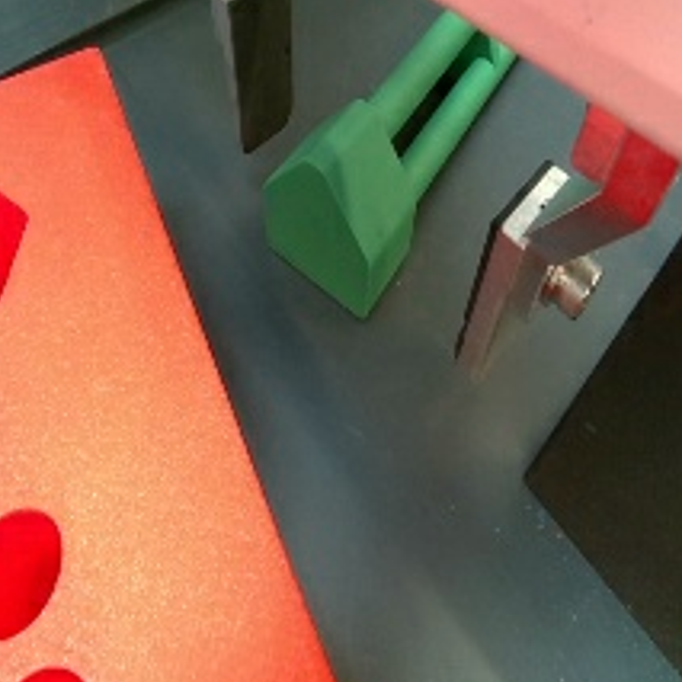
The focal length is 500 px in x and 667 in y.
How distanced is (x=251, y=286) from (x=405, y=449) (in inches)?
2.45

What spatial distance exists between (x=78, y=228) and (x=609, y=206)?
0.103 metres

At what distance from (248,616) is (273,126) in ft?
0.380

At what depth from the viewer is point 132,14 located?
21.3 cm

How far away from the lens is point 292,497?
0.134 metres

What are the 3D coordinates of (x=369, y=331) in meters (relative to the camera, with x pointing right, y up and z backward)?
(0.009, 0.002, -0.155)

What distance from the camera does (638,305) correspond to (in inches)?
3.40

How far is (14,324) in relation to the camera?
0.310 ft

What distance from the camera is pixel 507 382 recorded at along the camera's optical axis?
0.148 metres

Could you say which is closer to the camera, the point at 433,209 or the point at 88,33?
the point at 433,209

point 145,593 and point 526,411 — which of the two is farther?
point 526,411

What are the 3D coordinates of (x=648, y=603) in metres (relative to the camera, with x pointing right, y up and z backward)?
(0.070, -0.045, -0.116)

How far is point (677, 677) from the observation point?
11.9cm

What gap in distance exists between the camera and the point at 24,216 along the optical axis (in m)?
0.109

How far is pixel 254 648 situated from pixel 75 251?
70 millimetres

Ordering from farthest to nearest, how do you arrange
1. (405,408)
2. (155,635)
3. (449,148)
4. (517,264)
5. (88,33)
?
(88,33) > (449,148) > (405,408) > (517,264) > (155,635)

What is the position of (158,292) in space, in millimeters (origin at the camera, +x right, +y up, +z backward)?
(-36, 7, -98)

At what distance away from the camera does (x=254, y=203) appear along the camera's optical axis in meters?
0.175

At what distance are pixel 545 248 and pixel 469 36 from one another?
0.382 feet

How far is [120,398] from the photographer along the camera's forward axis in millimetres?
89

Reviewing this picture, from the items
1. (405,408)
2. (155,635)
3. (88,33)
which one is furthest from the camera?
(88,33)

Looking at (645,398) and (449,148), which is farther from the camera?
(449,148)

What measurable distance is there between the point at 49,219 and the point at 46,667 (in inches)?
2.67
